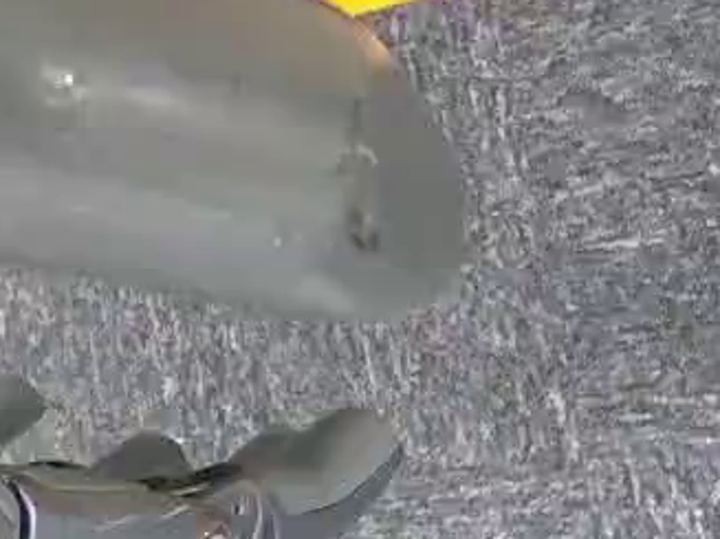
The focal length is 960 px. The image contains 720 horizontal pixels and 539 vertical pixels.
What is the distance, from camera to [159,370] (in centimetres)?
65.4

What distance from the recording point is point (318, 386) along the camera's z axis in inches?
24.78

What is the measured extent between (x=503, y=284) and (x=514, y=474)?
11.3cm

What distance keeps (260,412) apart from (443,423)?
4.61 inches

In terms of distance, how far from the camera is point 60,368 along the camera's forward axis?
0.672 m

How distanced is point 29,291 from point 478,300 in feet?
1.044

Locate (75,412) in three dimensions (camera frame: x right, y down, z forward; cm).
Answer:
(-20.5, 10.5, 67.2)

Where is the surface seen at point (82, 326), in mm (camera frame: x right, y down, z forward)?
(-199, 42, 667)

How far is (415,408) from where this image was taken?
2.022 feet

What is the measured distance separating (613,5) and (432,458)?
0.286m

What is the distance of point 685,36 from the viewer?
565 mm

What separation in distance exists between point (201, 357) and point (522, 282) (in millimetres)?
212

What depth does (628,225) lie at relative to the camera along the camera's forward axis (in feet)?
1.907

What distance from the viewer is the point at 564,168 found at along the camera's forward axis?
1.920 ft

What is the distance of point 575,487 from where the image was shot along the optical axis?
0.600 metres

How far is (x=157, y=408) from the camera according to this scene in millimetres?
656

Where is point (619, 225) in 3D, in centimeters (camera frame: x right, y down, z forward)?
(14.1, -2.6, 58.2)

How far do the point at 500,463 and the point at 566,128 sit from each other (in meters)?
0.201
